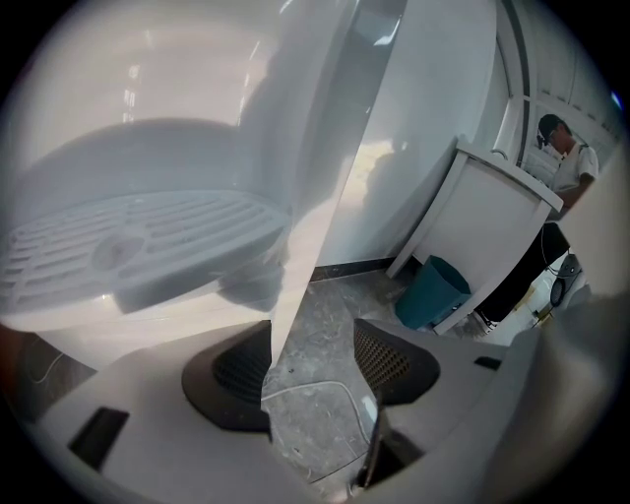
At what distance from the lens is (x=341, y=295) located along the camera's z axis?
24.81 inches

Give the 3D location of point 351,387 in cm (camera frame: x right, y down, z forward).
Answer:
(11.4, 41.3, 35.1)

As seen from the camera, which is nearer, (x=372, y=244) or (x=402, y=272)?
(x=372, y=244)

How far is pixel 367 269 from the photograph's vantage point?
786 mm

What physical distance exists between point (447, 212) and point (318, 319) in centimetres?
75.0

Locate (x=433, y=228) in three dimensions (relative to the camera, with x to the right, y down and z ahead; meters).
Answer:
(0.589, -0.110, 0.617)

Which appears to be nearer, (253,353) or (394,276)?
(253,353)

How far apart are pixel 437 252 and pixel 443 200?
0.829 ft

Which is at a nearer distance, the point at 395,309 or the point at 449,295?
the point at 449,295

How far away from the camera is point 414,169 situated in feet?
1.497

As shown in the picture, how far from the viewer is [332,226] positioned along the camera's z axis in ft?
1.577

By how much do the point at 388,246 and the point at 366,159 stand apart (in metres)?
0.499

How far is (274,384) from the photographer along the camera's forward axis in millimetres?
317

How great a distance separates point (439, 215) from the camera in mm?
587

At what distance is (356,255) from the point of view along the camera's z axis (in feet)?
2.153

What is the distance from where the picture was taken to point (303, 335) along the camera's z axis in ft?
1.496

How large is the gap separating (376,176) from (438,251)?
50.5 centimetres
